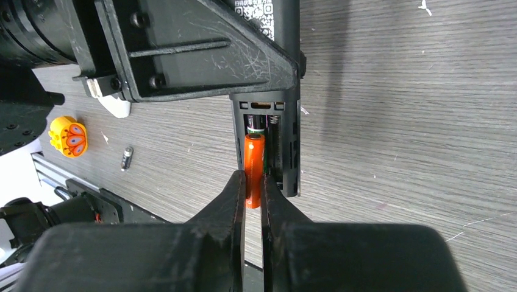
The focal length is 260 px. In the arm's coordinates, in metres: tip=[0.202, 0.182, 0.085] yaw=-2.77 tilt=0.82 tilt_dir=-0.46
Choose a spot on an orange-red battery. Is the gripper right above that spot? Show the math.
Orange-red battery: at (255, 140)
Spot straight below the gripper: (311, 145)
Offset right in the image ≈ 0.007 m, after correcting for the viewing angle (in raw pixels, the point is left of the landing spot)
Offset up in the image ≈ 0.025 m
Image right, in the arm's axes = (cos(yaw), sin(yaw)) = (cos(-2.77), sin(-2.77)) = (-0.932, -0.363)
Image up, in the arm's axes = (-sin(yaw), cos(yaw)) = (0.363, -0.932)
Move = offset right × image right + offset up × image up = 0.007 × (-0.932, -0.363) + 0.025 × (0.363, -0.932) = (0.003, -0.026) m
New position = tip + move = (0.202, 0.182) + (0.003, -0.026) = (0.205, 0.156) m
Distance to move = √(0.003² + (-0.026)²) = 0.026 m
Lined up (within 0.02 m)? 0.026 ≥ 0.02, so no
